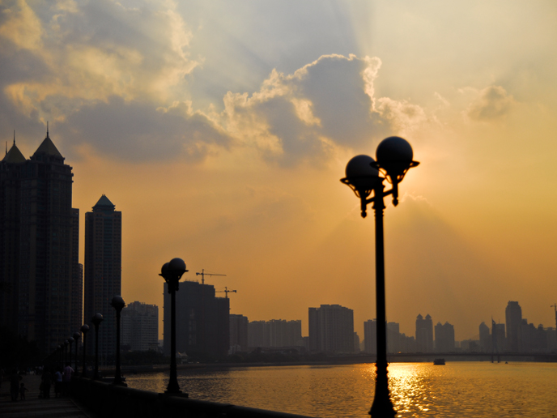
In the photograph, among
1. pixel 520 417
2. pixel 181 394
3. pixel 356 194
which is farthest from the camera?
pixel 520 417

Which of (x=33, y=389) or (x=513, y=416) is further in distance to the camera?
(x=513, y=416)

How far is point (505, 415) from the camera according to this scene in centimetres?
5782

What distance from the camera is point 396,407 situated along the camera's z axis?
58.8 m

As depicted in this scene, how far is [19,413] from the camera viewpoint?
72.8 feet

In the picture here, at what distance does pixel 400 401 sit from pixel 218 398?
21534 mm

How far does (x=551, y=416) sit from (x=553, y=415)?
764mm

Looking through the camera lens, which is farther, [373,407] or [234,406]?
[234,406]

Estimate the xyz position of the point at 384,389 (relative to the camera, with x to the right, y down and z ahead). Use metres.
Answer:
(1.24, 2.11, 7.15)

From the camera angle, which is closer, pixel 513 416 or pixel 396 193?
pixel 396 193

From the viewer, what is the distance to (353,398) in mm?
74411

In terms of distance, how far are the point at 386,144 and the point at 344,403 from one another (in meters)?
64.6

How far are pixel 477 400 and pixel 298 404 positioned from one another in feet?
76.6

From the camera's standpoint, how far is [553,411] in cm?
6165

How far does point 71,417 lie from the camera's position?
65.7 ft

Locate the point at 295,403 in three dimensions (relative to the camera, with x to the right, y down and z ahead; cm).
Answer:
(192, 2127, 6683)

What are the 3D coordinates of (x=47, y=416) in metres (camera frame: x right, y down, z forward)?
(-7.66, 6.88, 20.47)

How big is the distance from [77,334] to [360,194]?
35.2m

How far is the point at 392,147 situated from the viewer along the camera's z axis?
7948 millimetres

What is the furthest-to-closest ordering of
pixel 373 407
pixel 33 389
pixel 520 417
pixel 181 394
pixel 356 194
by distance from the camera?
pixel 520 417, pixel 33 389, pixel 181 394, pixel 356 194, pixel 373 407

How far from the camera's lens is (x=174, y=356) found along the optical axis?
624 inches

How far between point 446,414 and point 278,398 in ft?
78.0

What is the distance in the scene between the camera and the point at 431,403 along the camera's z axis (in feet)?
229
